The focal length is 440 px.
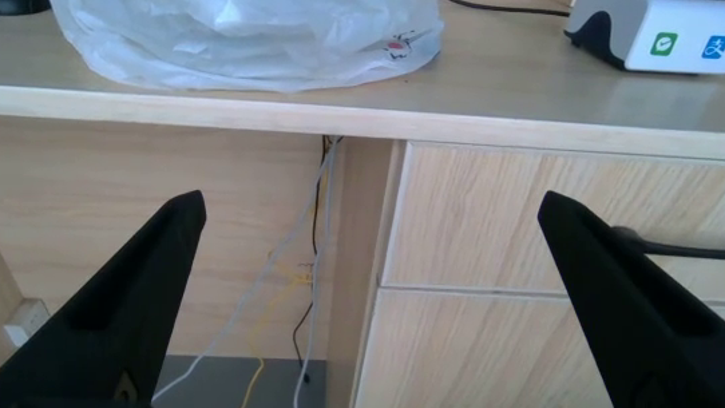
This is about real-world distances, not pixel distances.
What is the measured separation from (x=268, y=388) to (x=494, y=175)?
1010mm

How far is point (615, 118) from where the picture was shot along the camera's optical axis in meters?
0.298

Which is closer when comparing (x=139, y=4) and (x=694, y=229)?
(x=139, y=4)

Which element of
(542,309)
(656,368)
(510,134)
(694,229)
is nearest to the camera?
(656,368)

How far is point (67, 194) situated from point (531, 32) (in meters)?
0.893

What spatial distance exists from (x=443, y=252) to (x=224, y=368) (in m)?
0.991

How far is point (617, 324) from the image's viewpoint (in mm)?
94

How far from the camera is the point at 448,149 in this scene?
296mm

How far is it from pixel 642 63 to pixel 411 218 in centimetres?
22.5

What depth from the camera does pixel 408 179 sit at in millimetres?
309

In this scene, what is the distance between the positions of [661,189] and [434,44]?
18.9cm

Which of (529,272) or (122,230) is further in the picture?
(122,230)

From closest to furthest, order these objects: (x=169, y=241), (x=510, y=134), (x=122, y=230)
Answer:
1. (x=169, y=241)
2. (x=510, y=134)
3. (x=122, y=230)

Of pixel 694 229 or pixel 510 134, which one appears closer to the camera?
pixel 510 134

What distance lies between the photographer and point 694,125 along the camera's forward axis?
0.978ft

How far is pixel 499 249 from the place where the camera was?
1.124ft

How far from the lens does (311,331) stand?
1115 mm

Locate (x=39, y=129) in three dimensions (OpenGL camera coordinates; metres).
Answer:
(-0.600, 0.139, -0.776)

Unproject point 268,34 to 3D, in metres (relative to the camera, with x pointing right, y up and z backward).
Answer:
(-0.054, 0.096, -0.249)

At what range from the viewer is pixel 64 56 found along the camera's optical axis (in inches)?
12.07

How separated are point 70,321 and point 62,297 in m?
1.212

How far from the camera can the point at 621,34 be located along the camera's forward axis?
0.364 metres

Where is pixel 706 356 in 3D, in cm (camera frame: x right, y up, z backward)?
(5.9, -2.6, -7.5)
